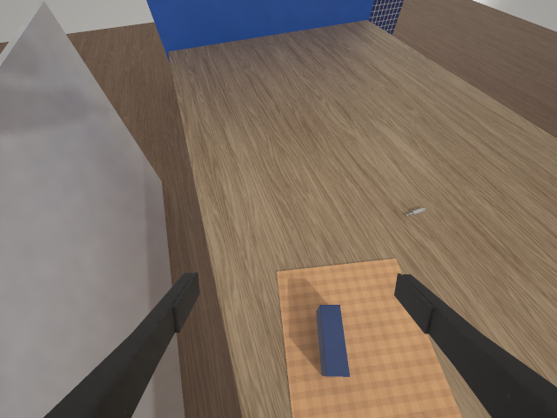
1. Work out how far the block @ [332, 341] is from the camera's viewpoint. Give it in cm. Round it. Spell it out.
thirty-five centimetres
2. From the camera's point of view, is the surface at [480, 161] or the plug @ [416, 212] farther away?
the surface at [480, 161]
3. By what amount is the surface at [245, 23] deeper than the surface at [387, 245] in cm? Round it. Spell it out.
fifty-six centimetres
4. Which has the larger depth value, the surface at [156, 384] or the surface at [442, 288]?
the surface at [156, 384]
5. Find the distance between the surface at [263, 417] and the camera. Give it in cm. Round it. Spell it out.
thirty-four centimetres
